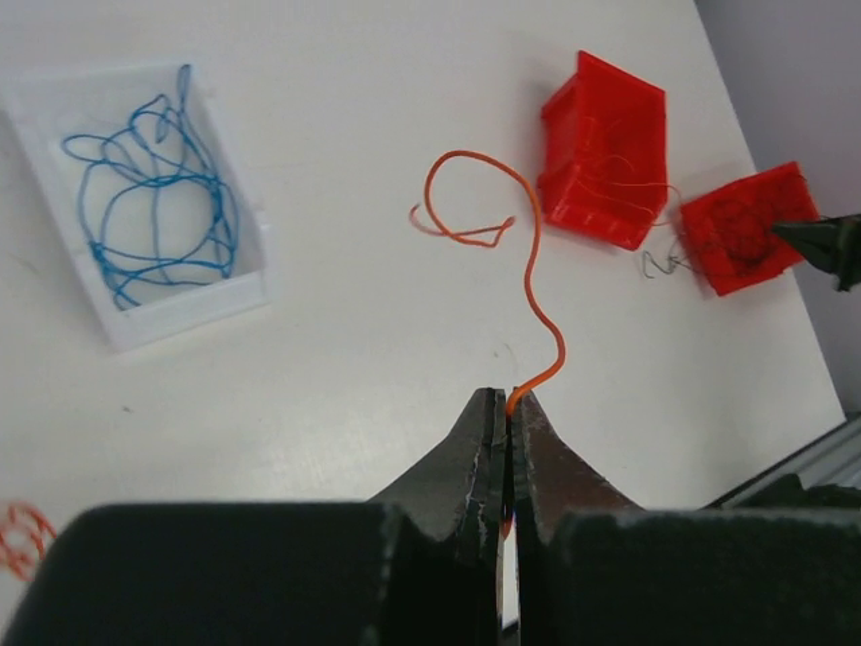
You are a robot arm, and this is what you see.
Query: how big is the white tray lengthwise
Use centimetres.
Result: 18.3
